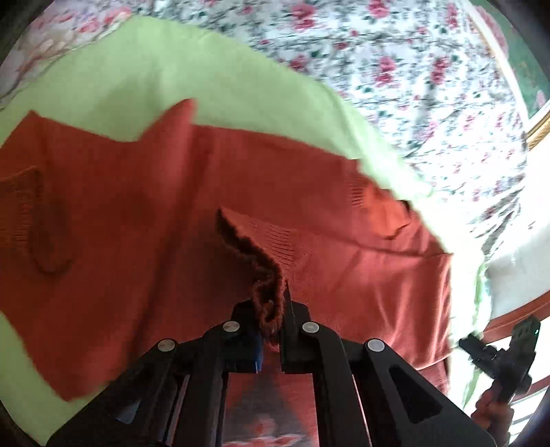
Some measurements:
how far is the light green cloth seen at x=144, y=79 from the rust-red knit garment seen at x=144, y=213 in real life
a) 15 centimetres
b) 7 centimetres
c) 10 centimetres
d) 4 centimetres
a
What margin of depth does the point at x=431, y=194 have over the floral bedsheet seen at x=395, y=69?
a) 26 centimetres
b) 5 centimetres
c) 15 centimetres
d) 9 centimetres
c
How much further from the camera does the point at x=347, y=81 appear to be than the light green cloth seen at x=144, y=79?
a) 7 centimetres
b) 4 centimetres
a
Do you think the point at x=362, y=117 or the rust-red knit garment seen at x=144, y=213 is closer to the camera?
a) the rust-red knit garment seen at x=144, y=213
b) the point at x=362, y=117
a
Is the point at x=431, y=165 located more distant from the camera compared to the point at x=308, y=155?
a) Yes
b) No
a
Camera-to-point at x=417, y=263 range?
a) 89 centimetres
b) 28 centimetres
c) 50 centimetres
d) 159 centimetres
b
